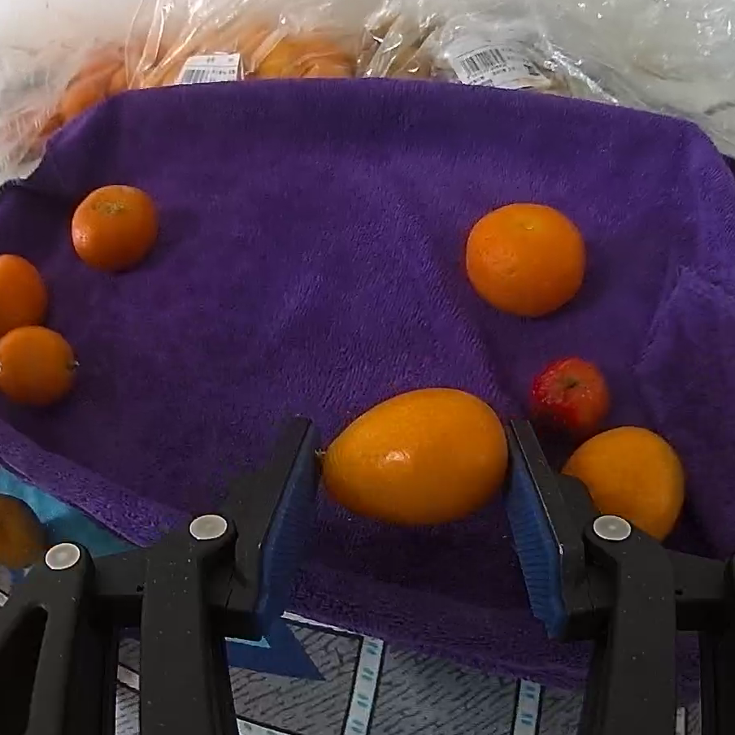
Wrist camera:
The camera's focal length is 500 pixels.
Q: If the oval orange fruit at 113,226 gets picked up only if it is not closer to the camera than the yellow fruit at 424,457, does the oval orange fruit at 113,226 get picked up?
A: yes
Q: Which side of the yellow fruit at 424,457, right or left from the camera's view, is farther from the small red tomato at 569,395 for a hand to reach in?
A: left
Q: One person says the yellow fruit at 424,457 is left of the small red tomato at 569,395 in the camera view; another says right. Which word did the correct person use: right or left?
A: left
